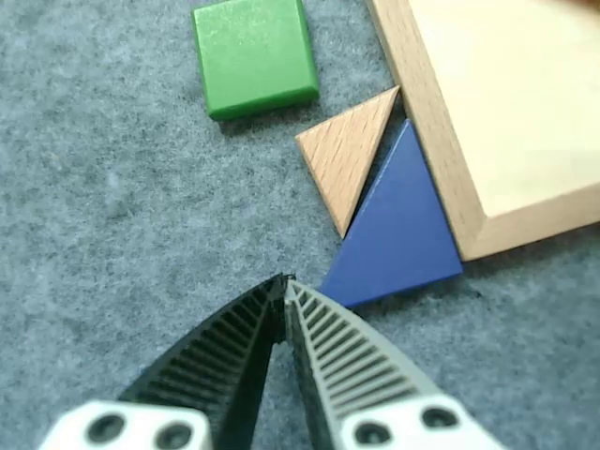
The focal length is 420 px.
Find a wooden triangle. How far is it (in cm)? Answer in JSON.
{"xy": [349, 155], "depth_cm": 12.4}
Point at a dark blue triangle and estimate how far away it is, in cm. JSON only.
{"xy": [398, 235], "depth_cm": 12.0}
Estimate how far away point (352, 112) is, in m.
0.125
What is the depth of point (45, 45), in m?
0.146
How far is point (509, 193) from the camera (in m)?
0.122
